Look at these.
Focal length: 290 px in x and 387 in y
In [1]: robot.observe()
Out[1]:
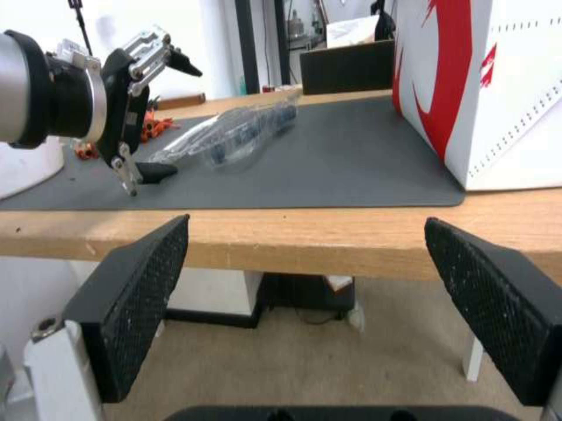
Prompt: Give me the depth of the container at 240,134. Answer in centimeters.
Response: 41.4

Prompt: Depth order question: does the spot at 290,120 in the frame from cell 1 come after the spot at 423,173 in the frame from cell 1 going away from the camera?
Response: Yes

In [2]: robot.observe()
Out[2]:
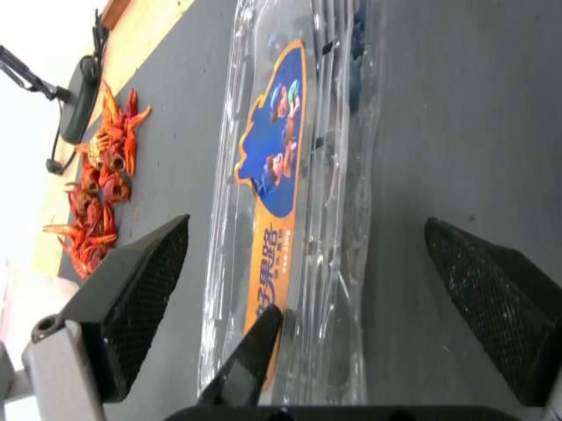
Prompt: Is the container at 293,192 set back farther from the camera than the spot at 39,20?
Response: No

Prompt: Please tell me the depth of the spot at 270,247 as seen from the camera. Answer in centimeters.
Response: 14.9

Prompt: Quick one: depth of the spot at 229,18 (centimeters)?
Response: 28.1

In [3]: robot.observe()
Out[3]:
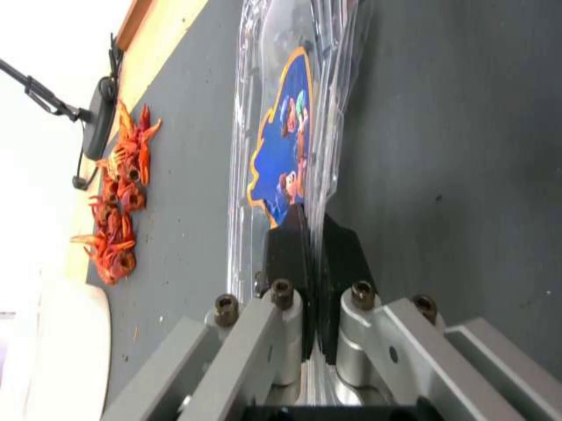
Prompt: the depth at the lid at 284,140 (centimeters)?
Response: 14.5

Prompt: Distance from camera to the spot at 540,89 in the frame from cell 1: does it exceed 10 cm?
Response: Yes

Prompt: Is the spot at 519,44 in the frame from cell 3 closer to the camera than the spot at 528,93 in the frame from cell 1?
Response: Yes

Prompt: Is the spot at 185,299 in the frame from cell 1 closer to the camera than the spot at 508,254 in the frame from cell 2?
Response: No

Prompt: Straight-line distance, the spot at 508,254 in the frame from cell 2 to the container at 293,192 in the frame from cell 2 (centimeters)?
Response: 8.6

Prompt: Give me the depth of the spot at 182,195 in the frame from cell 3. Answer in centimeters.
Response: 31.3

